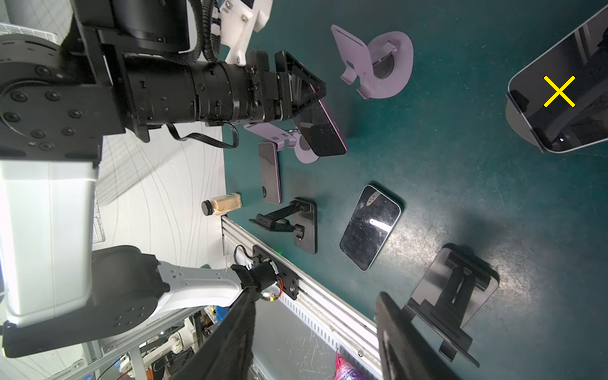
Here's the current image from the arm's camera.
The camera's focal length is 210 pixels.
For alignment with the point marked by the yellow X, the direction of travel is right.
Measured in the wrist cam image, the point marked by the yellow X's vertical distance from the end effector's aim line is 7.4 centimetres up.
